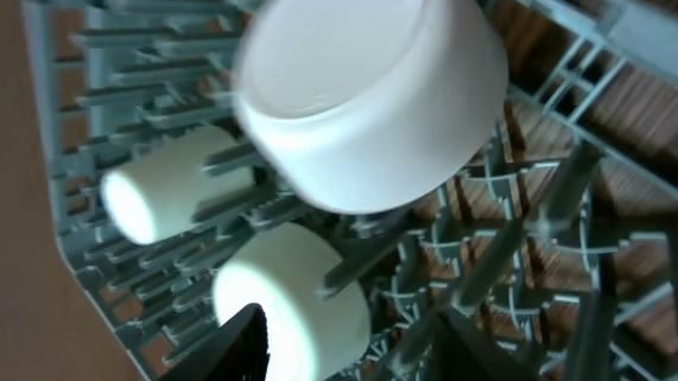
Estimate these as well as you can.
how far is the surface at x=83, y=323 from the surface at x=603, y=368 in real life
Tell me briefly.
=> Approximately 743mm.
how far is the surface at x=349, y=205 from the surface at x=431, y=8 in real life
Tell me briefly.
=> Approximately 76mm.
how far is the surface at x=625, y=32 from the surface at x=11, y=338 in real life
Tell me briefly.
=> Approximately 756mm.
